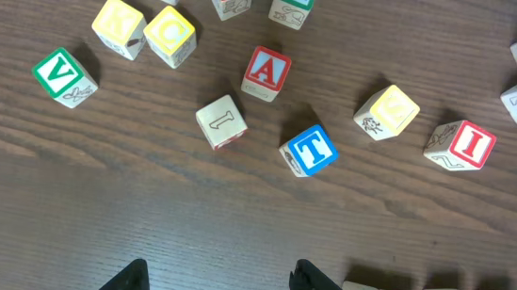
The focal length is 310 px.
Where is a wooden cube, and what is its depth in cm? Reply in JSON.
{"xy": [220, 120], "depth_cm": 23.1}
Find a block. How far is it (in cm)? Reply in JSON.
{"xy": [66, 80], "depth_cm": 23.0}
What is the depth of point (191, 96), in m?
0.262
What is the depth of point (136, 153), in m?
0.259
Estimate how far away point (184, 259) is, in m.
0.256
